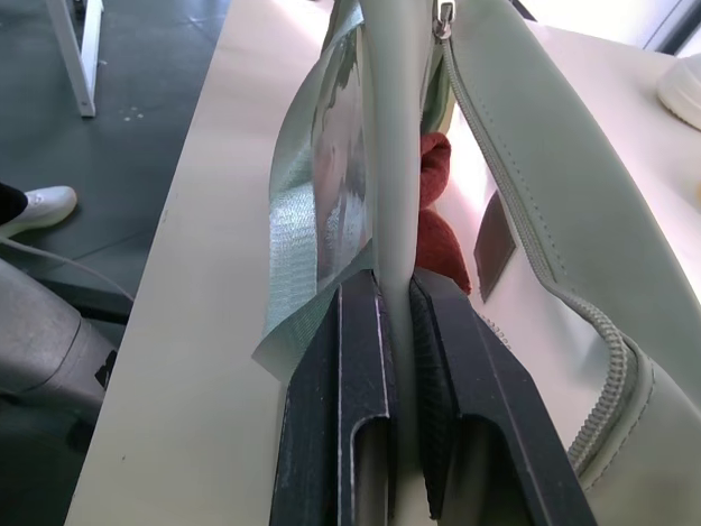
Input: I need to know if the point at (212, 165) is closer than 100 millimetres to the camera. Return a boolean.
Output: false
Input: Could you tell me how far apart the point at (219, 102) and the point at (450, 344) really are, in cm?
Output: Approximately 33.1 centimetres.
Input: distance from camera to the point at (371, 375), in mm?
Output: I'd say 62 millimetres.
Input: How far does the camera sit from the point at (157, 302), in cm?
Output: The depth is 22.6 centimetres.
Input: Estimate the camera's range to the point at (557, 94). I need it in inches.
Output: It's roughly 5.0 inches from the lens.
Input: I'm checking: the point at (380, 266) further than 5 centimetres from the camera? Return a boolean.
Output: true
